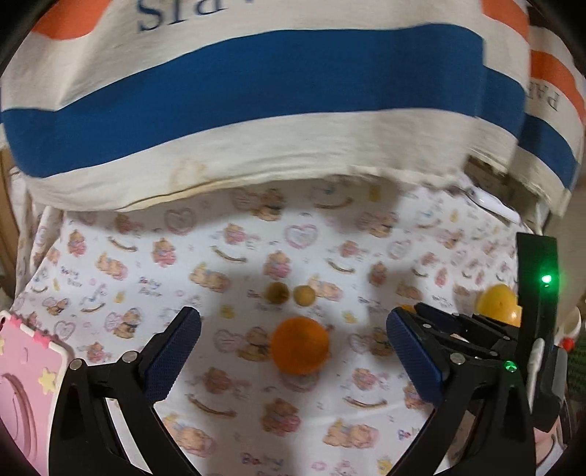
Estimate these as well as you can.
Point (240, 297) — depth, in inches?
~9.1 in.
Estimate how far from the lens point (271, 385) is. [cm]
~15.9 cm.
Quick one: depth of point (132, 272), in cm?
~21.6 cm.
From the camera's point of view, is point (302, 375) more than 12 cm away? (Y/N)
Y.
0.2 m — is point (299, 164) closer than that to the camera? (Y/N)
Y.
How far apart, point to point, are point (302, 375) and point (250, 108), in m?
~0.207 m.
